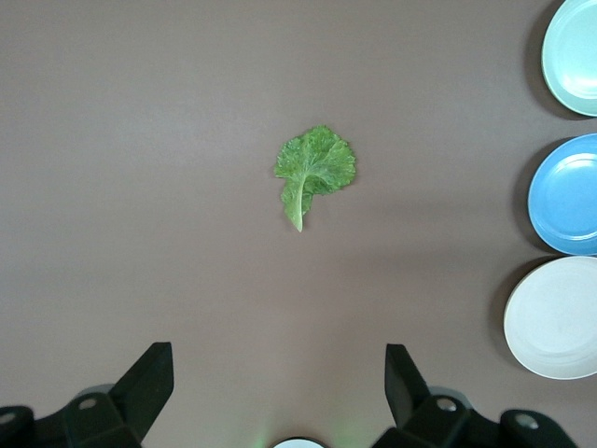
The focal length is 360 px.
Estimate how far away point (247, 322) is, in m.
0.664
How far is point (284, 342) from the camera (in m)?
0.669
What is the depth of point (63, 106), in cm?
60.1
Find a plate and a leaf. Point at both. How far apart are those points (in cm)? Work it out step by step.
Plate: at (550, 316), depth ≈ 62.7 cm
Leaf: at (315, 161), depth ≈ 59.3 cm
Gap across the image ≈ 49.1 cm
Depth gap = 62.7 - 59.3 = 3.4 cm
Total distance = sqrt(gap across the image^2 + depth gap^2) = sqrt(49.1^2 + 3.4^2) = 49.2 cm
